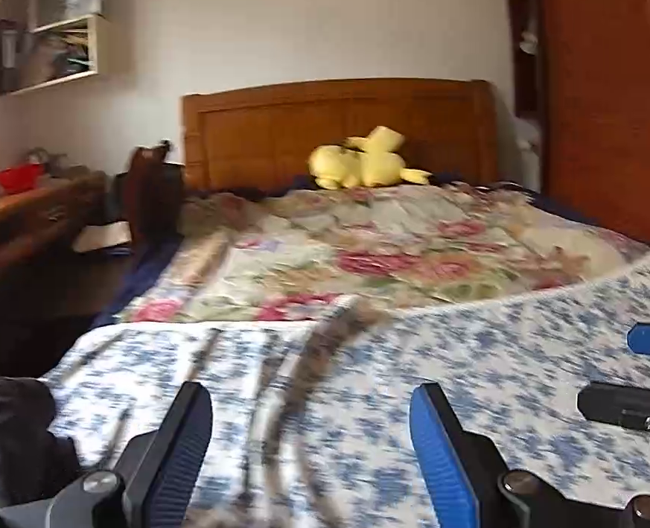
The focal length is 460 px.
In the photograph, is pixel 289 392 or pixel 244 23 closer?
pixel 289 392

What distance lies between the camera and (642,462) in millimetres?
406

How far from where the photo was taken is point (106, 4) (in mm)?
1719

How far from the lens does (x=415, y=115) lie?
1.989m

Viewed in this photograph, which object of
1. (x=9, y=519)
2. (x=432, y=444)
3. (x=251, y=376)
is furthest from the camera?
(x=251, y=376)

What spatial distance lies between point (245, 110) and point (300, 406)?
1619 mm

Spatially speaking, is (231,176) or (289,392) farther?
(231,176)

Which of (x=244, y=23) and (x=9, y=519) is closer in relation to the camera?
(x=9, y=519)

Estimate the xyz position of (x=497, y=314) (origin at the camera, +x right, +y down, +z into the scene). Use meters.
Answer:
(0.332, 0.095, 0.832)

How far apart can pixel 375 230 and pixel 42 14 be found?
5.765ft

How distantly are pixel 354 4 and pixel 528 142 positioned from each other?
1.113 meters

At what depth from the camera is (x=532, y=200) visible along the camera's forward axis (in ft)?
5.363

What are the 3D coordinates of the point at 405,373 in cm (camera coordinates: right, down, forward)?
(12.3, 16.5, 67.4)

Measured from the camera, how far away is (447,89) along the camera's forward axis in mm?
2003

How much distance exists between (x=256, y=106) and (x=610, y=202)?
58.88 inches

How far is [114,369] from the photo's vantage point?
0.699 m

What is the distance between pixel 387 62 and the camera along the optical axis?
1993 mm

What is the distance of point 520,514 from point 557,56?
77.00 inches

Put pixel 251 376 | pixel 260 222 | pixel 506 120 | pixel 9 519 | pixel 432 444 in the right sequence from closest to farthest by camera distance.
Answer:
1. pixel 9 519
2. pixel 432 444
3. pixel 251 376
4. pixel 260 222
5. pixel 506 120

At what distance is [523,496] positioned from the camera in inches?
2.99

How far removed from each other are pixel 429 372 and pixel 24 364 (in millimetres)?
1166

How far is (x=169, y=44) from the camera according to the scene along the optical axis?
6.087 ft

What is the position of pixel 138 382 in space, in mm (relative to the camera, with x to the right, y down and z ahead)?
(-294, 186, 662)
